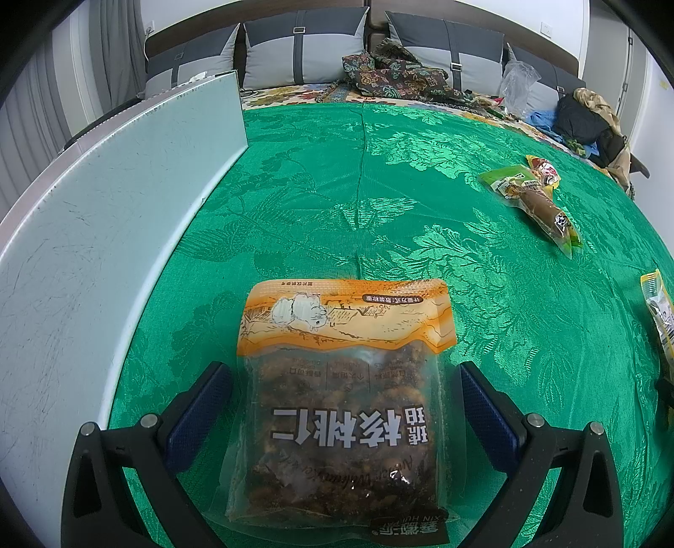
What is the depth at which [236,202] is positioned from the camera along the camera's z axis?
188 millimetres

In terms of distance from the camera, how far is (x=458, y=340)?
0.392ft

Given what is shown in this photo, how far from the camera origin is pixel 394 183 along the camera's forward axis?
202 millimetres

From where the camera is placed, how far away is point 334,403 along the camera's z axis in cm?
8.4

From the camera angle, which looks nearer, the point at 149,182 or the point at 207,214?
the point at 149,182

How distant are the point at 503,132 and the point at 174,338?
22.00 inches

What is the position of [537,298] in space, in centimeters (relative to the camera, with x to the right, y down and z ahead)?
(12.8, 0.6, 13.3)

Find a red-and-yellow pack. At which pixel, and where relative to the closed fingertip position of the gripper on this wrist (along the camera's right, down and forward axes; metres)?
[543,168], offset (0.246, -0.180, 0.085)

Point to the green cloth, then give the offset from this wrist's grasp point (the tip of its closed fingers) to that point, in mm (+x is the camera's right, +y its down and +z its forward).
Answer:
[379, 189], offset (31, -114, 64)

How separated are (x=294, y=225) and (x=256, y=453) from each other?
5.46 inches

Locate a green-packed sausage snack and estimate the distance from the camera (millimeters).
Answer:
(535, 202), 167 millimeters

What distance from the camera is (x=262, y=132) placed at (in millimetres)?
288

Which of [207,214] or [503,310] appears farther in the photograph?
[207,214]

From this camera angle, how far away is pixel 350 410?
0.08 metres

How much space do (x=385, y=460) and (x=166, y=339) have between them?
0.406ft

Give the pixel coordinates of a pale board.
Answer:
(105, 210)

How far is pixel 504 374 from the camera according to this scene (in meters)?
0.11

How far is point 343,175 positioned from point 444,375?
0.575 feet

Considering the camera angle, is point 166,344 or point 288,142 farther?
point 288,142

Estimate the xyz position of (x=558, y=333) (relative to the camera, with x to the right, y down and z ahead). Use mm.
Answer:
(136, 27, 117)

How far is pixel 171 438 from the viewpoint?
0.181ft
